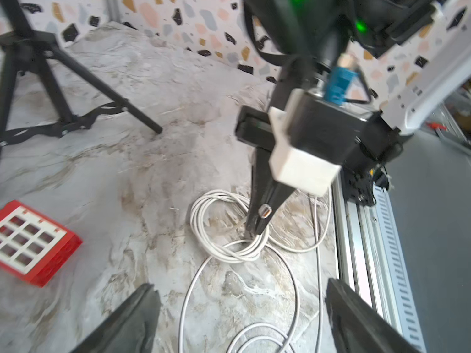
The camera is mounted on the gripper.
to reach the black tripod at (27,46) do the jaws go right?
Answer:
no
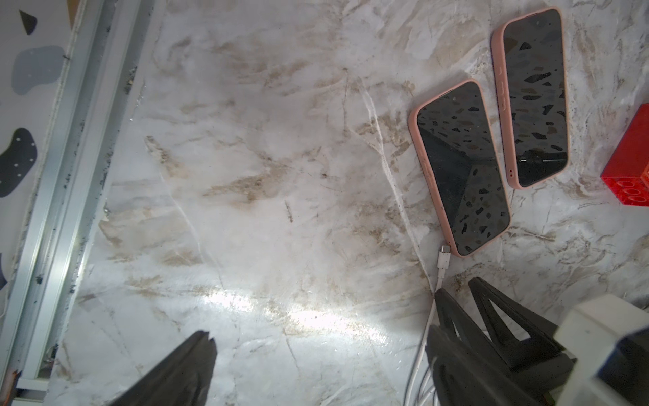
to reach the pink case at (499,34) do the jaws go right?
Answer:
yes
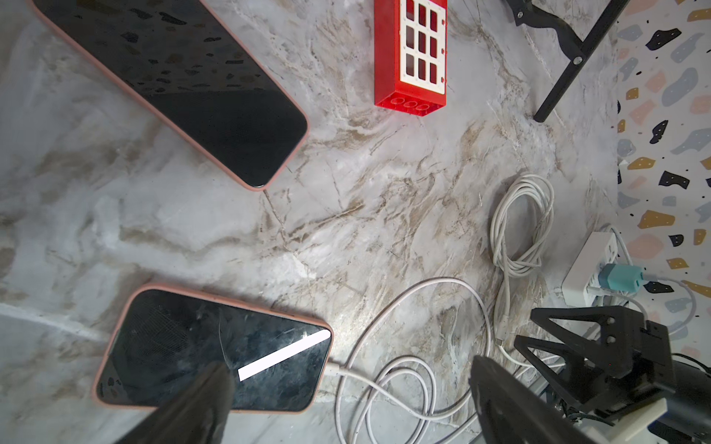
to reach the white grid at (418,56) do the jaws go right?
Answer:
yes
